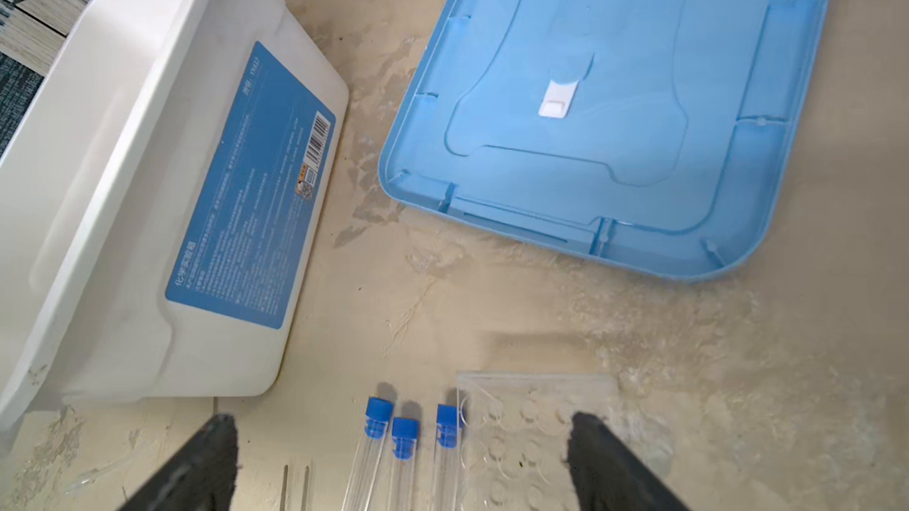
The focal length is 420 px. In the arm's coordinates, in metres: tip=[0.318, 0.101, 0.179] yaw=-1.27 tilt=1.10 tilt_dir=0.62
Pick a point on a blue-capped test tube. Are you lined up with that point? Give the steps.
Blue-capped test tube: at (366, 475)
Going straight down, the gripper lands at: (564, 461)
Offset right in the image ≈ -0.123 m
Offset up in the image ≈ -0.005 m
Image right, in the arm's axes = (cos(yaw), sin(yaw)) = (cos(-1.27), sin(-1.27)) = (0.296, -0.955)
Image up, in the arm's axes = (-sin(yaw), cos(yaw)) = (0.955, 0.296)
Move = offset right × image right + offset up × image up = -0.123 × (0.296, -0.955) + (-0.005) × (0.955, 0.296) = (-0.041, 0.116) m
New position = tip + move = (0.318, 0.101) + (-0.041, 0.116) = (0.277, 0.217) m
Length of the move = √((-0.041)² + 0.116²) = 0.123 m
Lined up (within 0.02 m)? 0.123 ≥ 0.02, so no
